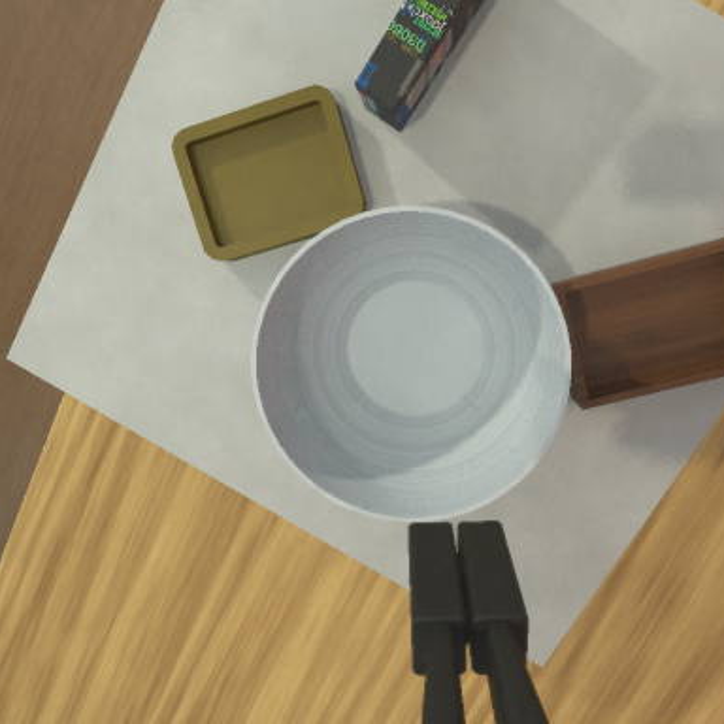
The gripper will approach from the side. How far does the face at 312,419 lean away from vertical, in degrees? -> 23 degrees
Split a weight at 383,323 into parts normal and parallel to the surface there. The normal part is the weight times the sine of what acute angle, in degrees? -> 90 degrees
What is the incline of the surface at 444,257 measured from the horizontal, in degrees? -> 54 degrees
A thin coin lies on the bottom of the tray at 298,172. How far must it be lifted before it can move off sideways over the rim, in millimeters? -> 8 millimetres
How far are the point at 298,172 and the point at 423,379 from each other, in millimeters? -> 127 millimetres
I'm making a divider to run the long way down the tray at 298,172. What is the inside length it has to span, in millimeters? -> 73 millimetres
